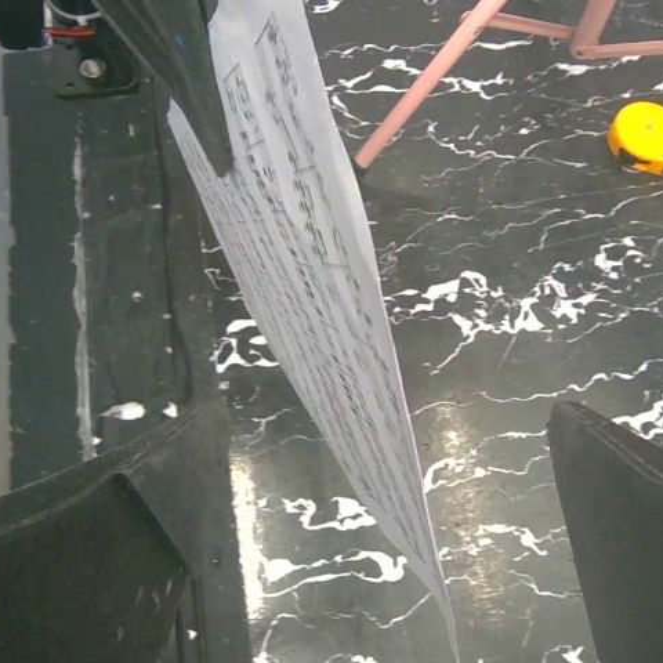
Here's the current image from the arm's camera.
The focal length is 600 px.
1. How much approach distance remains between the fingertips and the white music sheet at [286, 213]? (Unit: inches) Answer in a sentence.
Measured along the approach axis, the fingertips are short of the white music sheet at [286, 213] by 2.3 inches.
2. How far is the tripod leg at [430, 75] in front of your fingers, counting only the direction they point? (Unit: inches) Answer in a sentence.
Projected onto the approach axis, the distance from the fingertips to the tripod leg at [430, 75] comes to 13.0 inches.
3. Please say whether the white music sheet at [286, 213] lies to the right of the robot's hand.
No.
4. How far must I translate sideways so my jaws align with the tripod leg at [430, 75]? (Unit: inches) Answer in a sentence.
The off-center distance of the tripod leg at [430, 75] from the gripper centerline is 1.2 inches right.
